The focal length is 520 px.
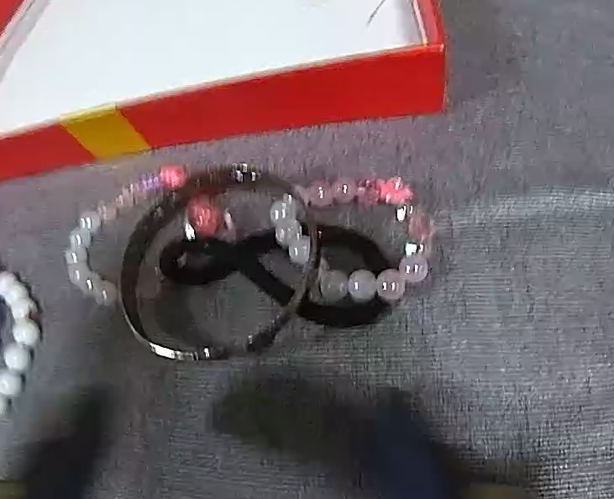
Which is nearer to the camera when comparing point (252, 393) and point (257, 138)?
point (252, 393)

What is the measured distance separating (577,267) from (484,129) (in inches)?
2.31

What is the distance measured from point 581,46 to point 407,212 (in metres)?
0.118

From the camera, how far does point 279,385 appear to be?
136mm

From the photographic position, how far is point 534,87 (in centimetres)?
17.4

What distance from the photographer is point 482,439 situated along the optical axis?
0.386 feet

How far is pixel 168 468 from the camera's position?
0.422ft

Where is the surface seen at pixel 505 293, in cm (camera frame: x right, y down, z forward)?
(5.5, 1.2, 13.6)

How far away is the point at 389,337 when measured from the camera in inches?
5.39

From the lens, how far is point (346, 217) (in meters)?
0.159

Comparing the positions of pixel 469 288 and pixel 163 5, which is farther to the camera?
pixel 163 5

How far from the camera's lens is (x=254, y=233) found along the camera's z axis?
162mm

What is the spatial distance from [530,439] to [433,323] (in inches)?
1.62

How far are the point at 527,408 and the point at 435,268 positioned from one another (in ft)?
0.156

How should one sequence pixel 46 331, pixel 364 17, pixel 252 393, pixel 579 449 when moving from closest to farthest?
pixel 579 449, pixel 252 393, pixel 46 331, pixel 364 17

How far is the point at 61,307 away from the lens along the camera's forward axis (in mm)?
163

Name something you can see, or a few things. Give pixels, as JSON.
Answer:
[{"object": "metal bangle", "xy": [203, 352]}, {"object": "black hair tie", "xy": [346, 313]}]

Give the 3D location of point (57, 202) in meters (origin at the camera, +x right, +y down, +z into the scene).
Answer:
(-0.100, -0.019, 0.191)
